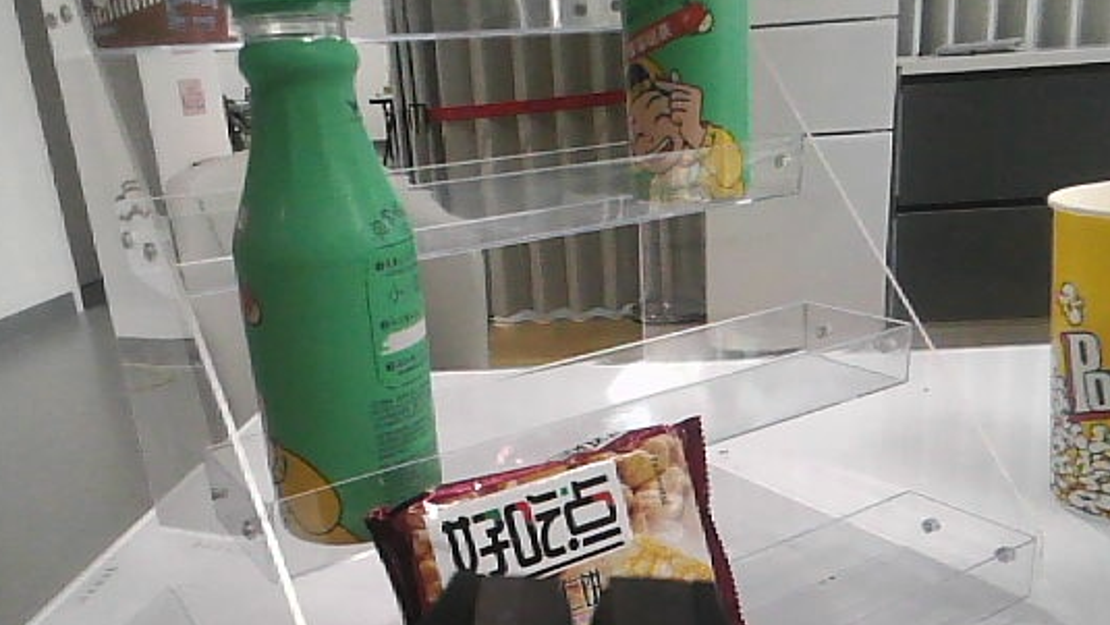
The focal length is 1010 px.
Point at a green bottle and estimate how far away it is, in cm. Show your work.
Pixel: (322, 241)
Edges: (235, 264), (411, 235)
Span in the image = sqrt((411 - 235)^2 + (264 - 235)^2) = 178 px
Actual span ≈ 6.3 cm
Depth = focal length * actual span / span in the image = 1010 * 6.3 / 178 = 35.7 cm
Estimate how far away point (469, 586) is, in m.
0.11
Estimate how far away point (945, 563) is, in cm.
55.2
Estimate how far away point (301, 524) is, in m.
0.38
